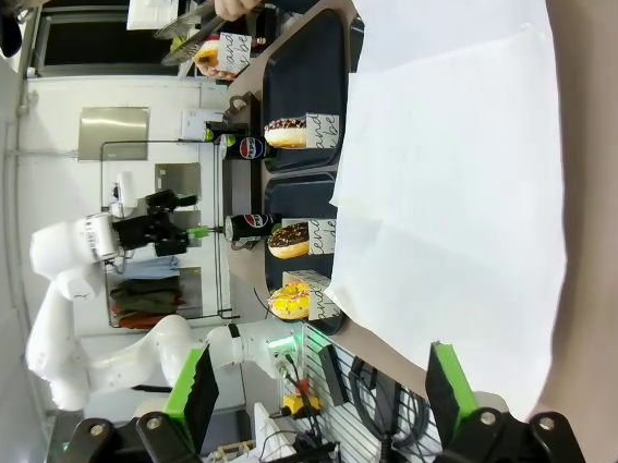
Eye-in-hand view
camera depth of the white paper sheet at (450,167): 374 mm
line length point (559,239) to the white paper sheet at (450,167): 142 mm
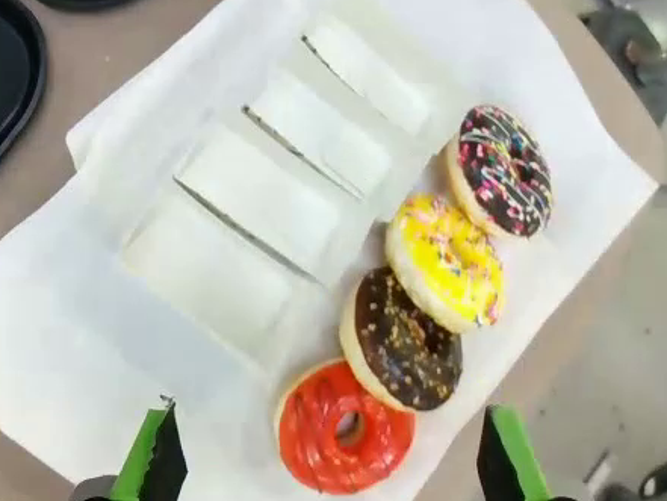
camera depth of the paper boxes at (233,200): 317 mm
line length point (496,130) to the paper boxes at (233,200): 172 mm
